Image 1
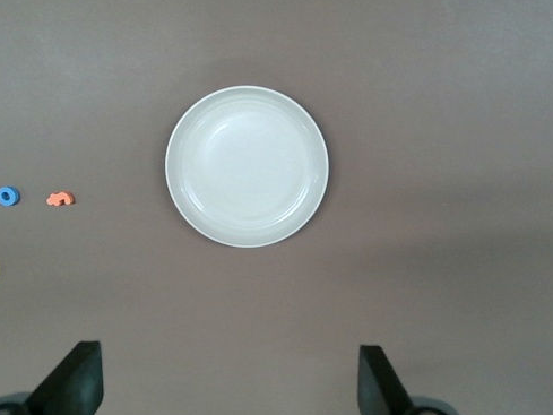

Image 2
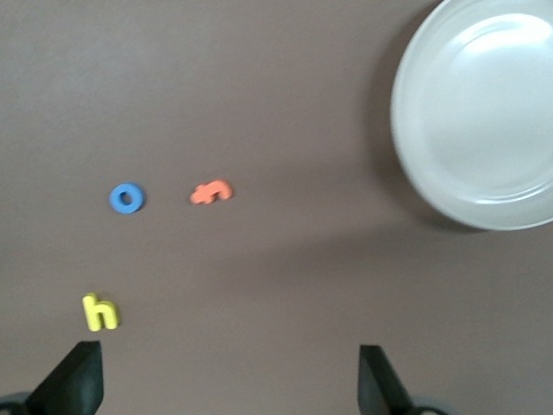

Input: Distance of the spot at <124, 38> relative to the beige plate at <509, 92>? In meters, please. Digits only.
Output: 0.309
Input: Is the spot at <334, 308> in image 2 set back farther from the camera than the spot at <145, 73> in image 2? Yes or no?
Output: yes
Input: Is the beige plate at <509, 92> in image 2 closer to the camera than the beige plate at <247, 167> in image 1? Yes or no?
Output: yes
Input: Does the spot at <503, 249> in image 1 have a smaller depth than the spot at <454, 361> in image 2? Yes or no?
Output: no
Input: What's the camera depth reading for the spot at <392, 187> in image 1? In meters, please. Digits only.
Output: 0.564
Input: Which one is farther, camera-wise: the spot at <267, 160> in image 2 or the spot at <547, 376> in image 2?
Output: spot at <547, 376> in image 2
